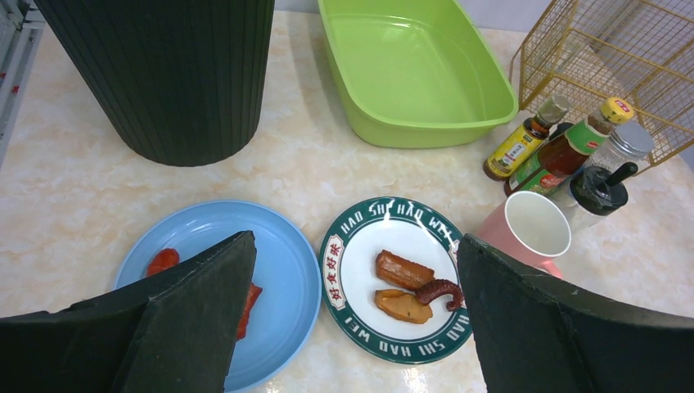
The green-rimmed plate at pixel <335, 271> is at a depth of 40.4 centimetres.
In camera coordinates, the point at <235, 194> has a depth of 43.8 centimetres.
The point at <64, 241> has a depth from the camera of 36.6 centimetres.
